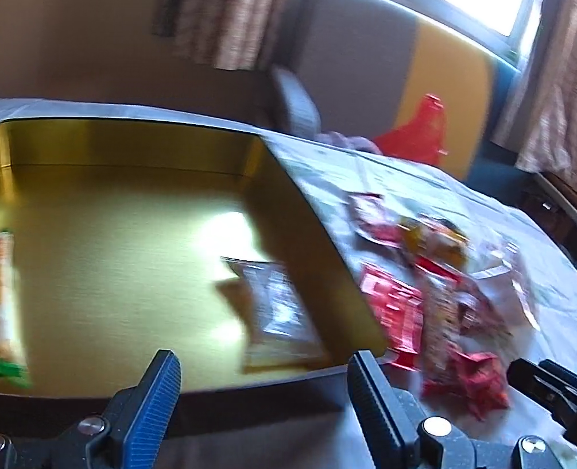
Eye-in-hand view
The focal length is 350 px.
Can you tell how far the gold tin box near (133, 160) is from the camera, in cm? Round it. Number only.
33

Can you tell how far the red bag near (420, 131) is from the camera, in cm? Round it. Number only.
78

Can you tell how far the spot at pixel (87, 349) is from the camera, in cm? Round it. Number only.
17

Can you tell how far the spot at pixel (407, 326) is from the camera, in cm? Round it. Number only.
24

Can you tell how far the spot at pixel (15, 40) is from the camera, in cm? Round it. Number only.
101

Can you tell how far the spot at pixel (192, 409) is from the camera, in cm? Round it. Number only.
13

